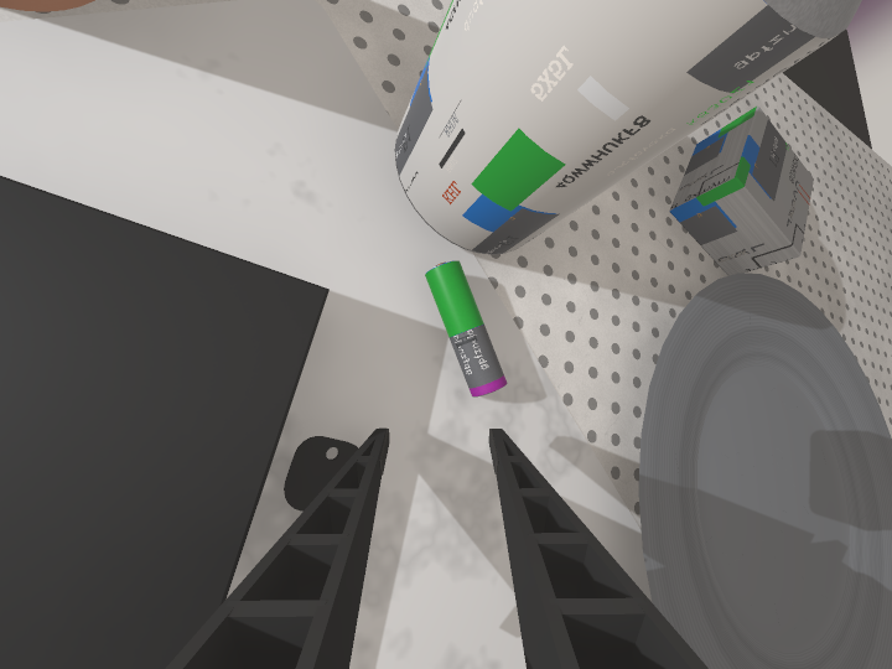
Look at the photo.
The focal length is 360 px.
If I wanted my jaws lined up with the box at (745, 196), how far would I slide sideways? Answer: 6.4 inches right.
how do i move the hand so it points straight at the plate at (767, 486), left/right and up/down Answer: 7.2 inches right, then 3.1 inches down.
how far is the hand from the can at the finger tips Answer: 3.9 inches.
